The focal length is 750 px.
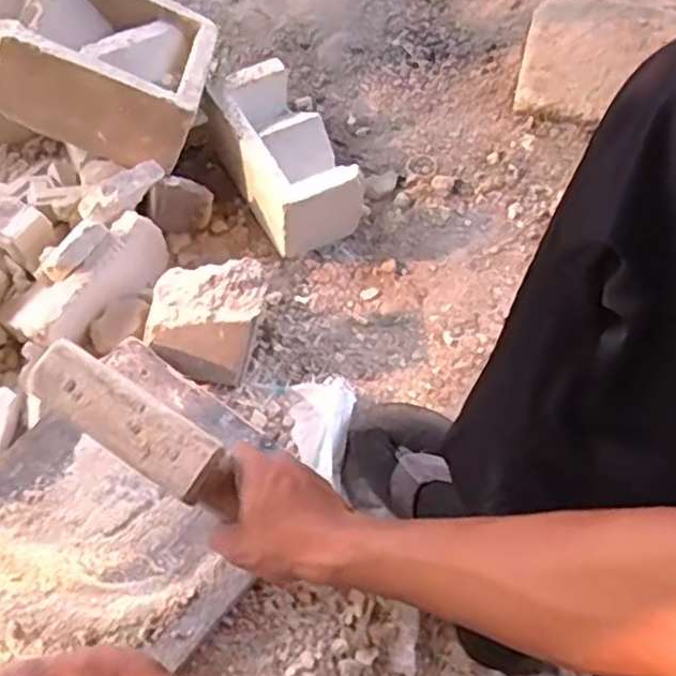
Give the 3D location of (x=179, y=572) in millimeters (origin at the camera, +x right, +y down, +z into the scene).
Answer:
(-130, 193, 609)

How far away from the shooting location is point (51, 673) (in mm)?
473

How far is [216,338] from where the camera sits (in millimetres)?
726

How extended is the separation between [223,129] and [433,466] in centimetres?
44.6

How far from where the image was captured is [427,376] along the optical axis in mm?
786

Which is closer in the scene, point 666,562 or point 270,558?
point 666,562

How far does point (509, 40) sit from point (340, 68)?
231mm

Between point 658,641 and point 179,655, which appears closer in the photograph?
point 658,641

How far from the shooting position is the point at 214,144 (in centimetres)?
90.7

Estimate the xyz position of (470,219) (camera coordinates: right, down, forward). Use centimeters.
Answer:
(15.5, -13.9, 88.0)

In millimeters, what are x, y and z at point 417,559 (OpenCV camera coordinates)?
(45, 127, 428)

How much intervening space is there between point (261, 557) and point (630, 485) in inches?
9.65

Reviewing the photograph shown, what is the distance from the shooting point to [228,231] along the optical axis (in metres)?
0.885

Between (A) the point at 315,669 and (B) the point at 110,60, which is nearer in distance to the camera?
(A) the point at 315,669

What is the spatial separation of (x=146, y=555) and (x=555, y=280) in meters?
0.408

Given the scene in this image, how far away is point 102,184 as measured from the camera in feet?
2.532

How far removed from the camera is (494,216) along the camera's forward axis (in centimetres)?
88.4

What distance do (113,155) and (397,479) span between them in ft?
1.546

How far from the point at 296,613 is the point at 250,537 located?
155 millimetres

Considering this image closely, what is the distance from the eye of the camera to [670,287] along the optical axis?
13.75 inches

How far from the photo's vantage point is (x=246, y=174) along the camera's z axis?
2.733ft

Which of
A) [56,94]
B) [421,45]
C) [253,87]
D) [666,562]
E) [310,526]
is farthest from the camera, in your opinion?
[421,45]

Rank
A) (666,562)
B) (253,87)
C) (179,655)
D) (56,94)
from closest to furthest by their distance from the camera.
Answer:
(666,562)
(179,655)
(56,94)
(253,87)
